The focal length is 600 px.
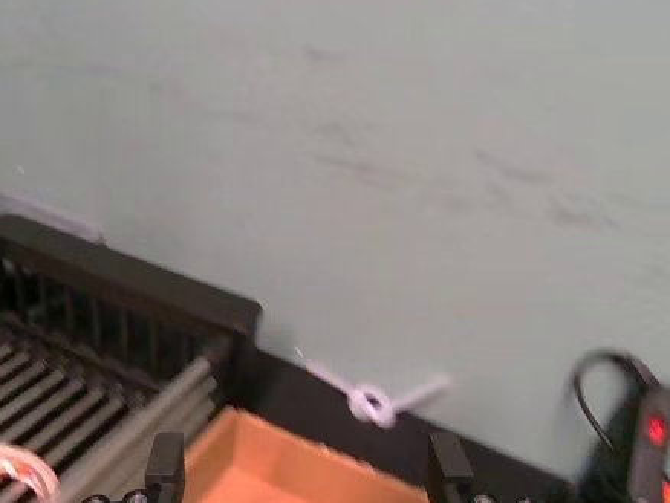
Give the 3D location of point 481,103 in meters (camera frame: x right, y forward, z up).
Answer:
(0.076, 0.325, 0.078)

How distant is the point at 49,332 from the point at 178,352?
0.103 meters

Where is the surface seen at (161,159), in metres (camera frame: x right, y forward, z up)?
(-0.128, 0.437, 0.068)

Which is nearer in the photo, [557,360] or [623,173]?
[623,173]

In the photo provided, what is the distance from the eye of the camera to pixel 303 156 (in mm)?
384

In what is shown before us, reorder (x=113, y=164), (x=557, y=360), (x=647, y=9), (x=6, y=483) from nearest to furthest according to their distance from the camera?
(x=647, y=9), (x=6, y=483), (x=557, y=360), (x=113, y=164)

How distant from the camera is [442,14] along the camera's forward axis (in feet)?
1.044

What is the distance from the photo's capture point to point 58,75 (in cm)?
45.5

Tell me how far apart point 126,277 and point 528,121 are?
241mm

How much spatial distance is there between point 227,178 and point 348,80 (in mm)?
114

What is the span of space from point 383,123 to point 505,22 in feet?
0.271

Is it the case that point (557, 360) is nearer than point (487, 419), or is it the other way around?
point (557, 360)

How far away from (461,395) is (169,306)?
195mm

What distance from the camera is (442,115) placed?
0.336 metres

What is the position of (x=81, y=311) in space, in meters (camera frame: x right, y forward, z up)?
(-0.173, 0.397, -0.041)

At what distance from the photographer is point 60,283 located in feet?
1.290

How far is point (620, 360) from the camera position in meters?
0.337

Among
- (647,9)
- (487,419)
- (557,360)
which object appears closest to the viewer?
(647,9)

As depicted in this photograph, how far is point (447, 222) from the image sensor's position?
0.356m

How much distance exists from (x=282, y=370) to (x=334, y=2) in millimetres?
249

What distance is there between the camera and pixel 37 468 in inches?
11.47

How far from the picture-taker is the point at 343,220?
0.387 meters

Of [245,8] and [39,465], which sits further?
[245,8]
